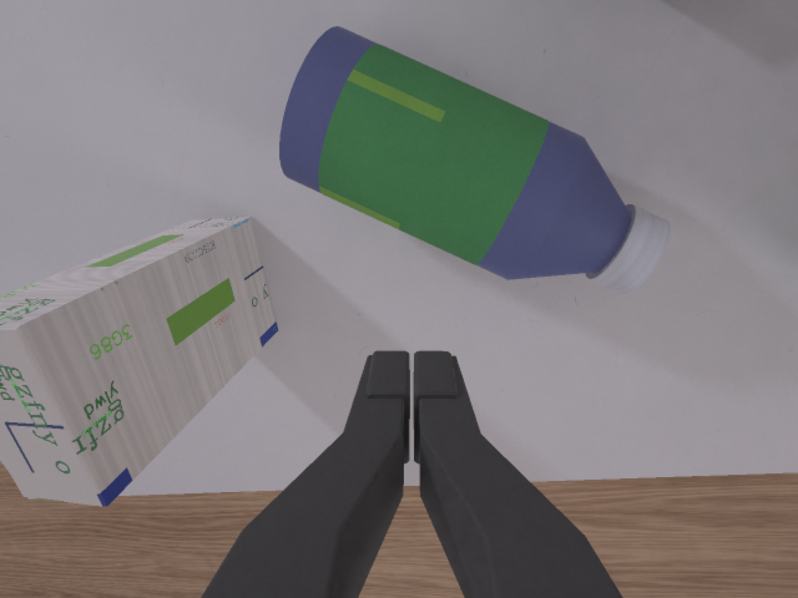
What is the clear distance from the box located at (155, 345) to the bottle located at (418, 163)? Roughly 4.6 cm.
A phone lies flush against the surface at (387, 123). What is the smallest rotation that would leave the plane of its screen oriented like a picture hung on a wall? Roughly 71°.
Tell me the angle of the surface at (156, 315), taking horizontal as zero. Roughly 90°.
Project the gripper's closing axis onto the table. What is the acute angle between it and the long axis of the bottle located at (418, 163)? Roughly 23°.
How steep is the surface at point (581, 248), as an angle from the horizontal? Roughly 31°.
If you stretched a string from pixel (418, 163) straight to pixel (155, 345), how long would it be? Roughly 11.3 cm.
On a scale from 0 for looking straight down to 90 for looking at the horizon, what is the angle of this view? Roughly 27°.
